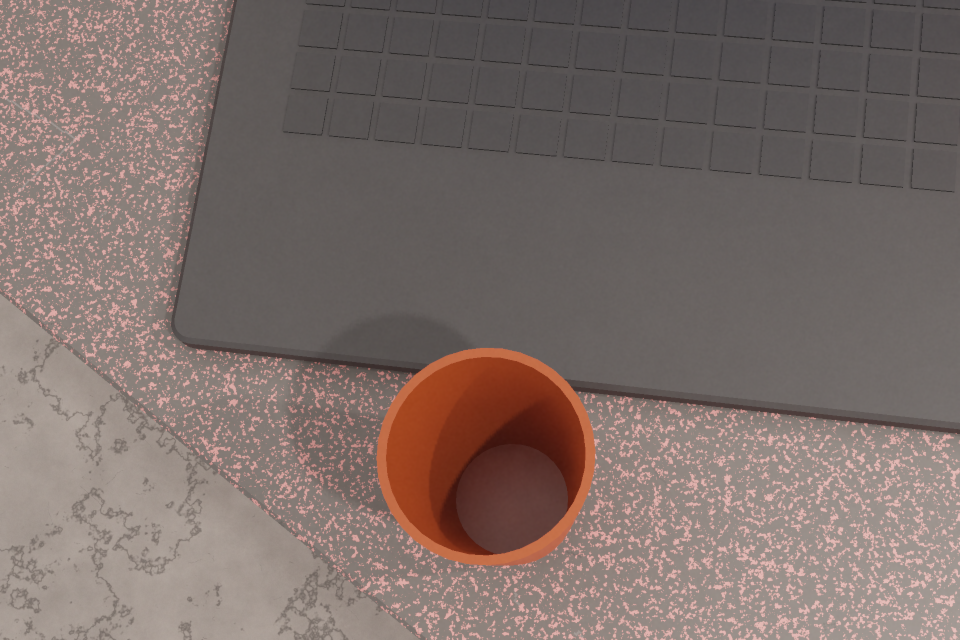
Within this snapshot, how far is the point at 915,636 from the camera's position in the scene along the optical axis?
1.737ft

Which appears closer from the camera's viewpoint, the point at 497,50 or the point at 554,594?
the point at 554,594

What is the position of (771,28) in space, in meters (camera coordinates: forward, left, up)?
(0.584, -0.116, 0.116)

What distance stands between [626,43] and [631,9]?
0.015m

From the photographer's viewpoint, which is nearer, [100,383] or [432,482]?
[432,482]

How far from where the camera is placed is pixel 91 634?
50.63 inches

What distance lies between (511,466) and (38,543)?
0.869 metres

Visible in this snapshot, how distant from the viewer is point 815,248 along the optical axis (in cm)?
55.9

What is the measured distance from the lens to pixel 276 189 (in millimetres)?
589

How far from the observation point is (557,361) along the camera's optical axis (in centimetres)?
55.8

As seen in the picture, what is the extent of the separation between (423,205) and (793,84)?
15.2cm

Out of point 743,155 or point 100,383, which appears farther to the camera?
point 100,383

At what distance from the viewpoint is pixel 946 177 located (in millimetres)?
560

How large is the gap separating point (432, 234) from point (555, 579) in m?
0.141

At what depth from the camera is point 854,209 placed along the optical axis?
1.841 feet

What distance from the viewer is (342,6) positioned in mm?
607

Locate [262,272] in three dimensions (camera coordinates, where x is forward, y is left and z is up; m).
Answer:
(0.580, 0.086, 0.019)
